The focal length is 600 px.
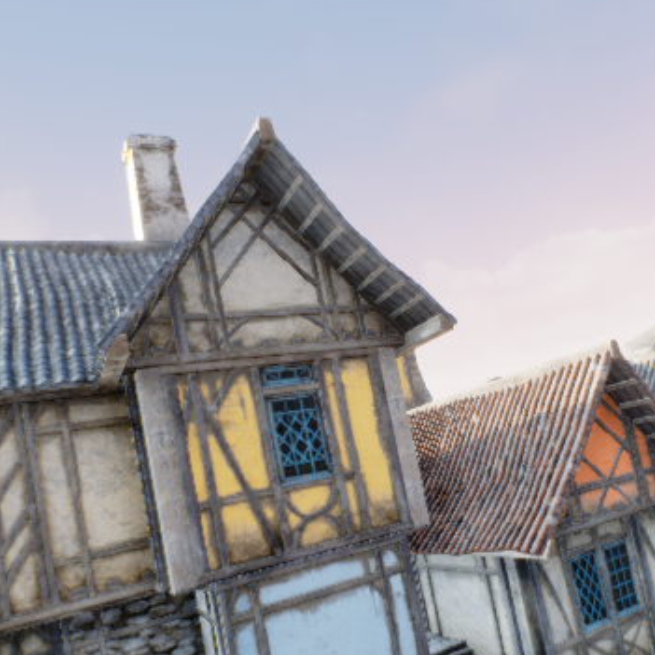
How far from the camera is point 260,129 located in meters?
8.79

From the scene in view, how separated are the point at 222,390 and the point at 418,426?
7.34 metres

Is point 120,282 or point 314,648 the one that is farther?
point 120,282

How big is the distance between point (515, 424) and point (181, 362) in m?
6.27

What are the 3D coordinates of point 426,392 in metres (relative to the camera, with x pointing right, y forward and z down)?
(4.85, 28.51, 3.29)

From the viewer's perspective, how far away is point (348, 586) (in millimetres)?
8310

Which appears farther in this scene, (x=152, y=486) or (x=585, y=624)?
(x=585, y=624)

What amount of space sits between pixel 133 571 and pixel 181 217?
7.08 m

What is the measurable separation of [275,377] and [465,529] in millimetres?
4588

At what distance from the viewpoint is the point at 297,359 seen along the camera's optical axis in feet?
30.1

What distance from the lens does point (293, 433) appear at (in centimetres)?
885

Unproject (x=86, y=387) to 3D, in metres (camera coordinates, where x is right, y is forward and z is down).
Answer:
(-3.27, 8.50, 0.89)

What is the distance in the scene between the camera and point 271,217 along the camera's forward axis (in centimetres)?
973

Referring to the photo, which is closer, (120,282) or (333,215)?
(333,215)

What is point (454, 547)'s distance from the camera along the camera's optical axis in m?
10.2

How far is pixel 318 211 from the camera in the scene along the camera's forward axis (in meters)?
9.16

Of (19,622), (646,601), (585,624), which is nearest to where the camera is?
(19,622)

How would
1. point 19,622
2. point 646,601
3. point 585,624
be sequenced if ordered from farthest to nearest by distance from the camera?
point 646,601
point 585,624
point 19,622

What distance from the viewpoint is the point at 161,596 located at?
879cm

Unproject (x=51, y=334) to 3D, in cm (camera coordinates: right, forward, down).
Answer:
(-407, 940, 20)

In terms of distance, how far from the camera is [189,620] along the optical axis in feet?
28.9

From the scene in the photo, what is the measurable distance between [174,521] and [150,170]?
7549 mm

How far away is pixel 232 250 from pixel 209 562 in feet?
14.8
